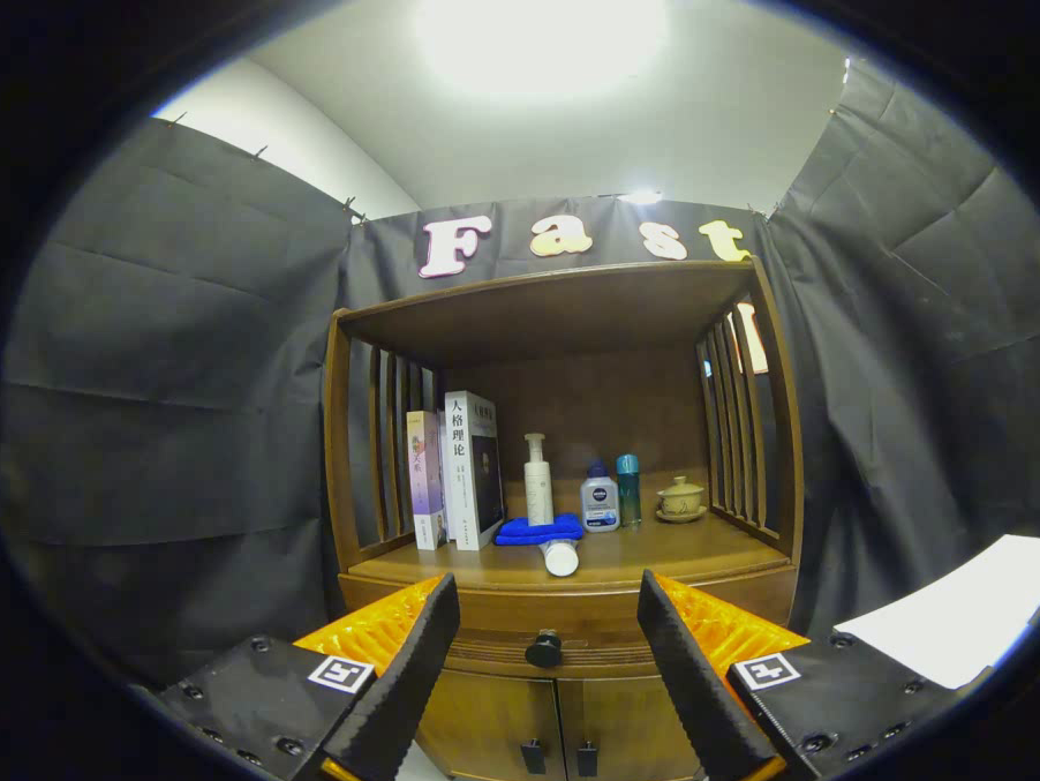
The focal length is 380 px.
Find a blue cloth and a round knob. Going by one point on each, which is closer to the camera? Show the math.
Blue cloth: pixel (517, 532), depth ≈ 55.8 cm
Round knob: pixel (542, 653), depth ≈ 32.4 cm
Comparison: 32.4 < 55.8
Answer: round knob
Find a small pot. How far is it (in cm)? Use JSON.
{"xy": [680, 497], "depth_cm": 59.5}
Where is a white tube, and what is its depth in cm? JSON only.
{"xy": [558, 549], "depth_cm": 39.0}
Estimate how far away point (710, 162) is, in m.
1.895
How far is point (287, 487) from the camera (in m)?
0.813
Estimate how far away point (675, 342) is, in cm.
68.1
